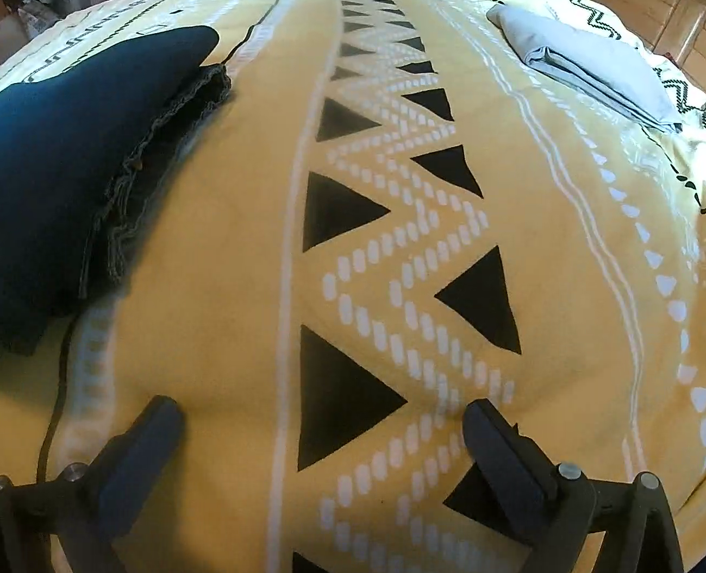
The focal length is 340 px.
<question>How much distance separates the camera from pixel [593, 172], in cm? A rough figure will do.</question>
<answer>Pixel [593, 172] sits about 20 cm away.</answer>
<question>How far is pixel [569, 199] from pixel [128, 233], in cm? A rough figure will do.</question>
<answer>About 24 cm.</answer>
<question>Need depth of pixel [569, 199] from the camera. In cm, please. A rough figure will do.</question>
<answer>The camera is 18 cm from pixel [569, 199].</answer>
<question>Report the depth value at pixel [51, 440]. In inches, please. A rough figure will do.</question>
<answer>It's 3 in away.</answer>
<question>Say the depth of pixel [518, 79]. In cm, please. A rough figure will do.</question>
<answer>27 cm.</answer>
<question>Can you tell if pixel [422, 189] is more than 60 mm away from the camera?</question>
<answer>Yes.</answer>
